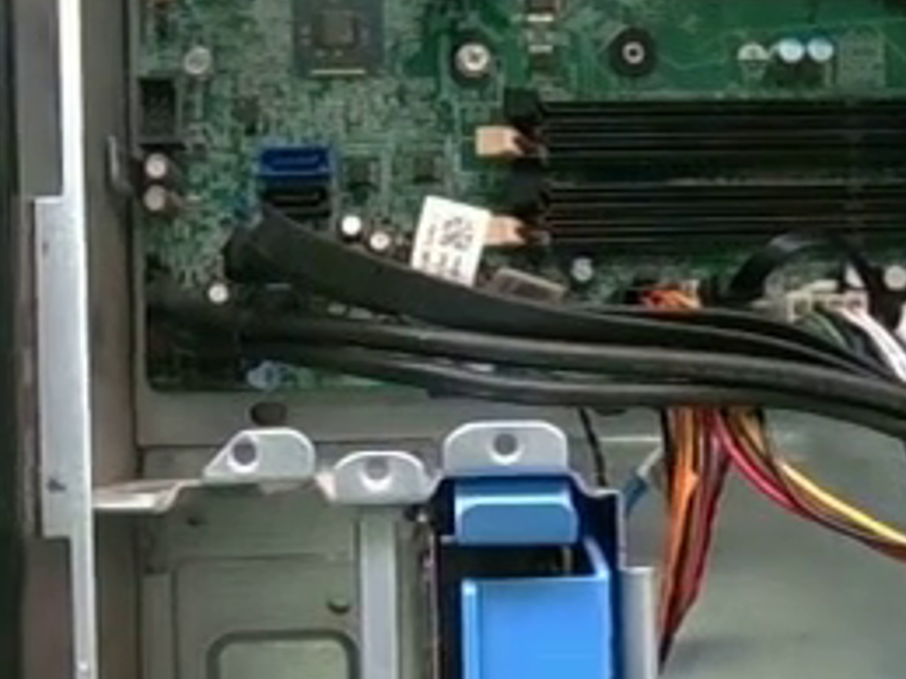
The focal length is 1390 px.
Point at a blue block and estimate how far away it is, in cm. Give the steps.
Location: (533, 635)
Opposite edges: (463, 654), (613, 654)
Apparent span = 613 - 463 = 150 px
Physical span: about 2.1 cm
Distance = focal length * physical span / apparent span = 1390 * 2.1 / 150 = 19.5 cm
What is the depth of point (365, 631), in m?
0.196
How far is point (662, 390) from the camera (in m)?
0.268
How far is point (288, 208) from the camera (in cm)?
32.8
